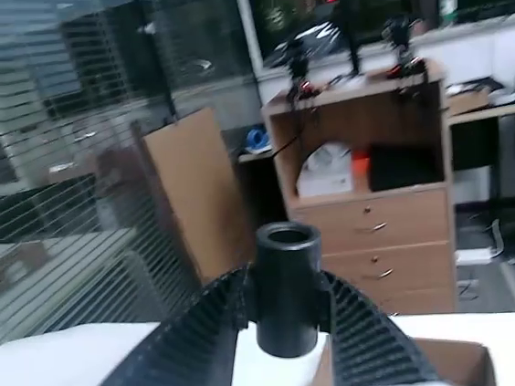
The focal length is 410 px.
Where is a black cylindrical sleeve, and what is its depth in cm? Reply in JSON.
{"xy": [288, 274], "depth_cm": 12.9}
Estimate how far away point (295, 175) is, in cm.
168.2
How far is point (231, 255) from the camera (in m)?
1.69
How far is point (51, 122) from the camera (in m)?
0.98
